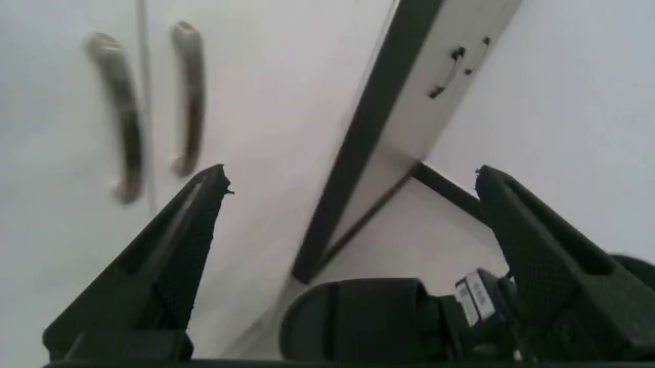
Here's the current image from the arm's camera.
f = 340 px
The spot at pixel (97, 211) and the spot at pixel (427, 203): which is further from the camera? spot at pixel (427, 203)
between the spot at pixel (40, 32) and the spot at pixel (552, 71) which is further from camera spot at pixel (552, 71)
Find the depth of the spot at pixel (265, 167). (in centimetres) Digits only. 36.2
the depth at the spot at pixel (141, 221) (centimetres)? Digits only. 24.0
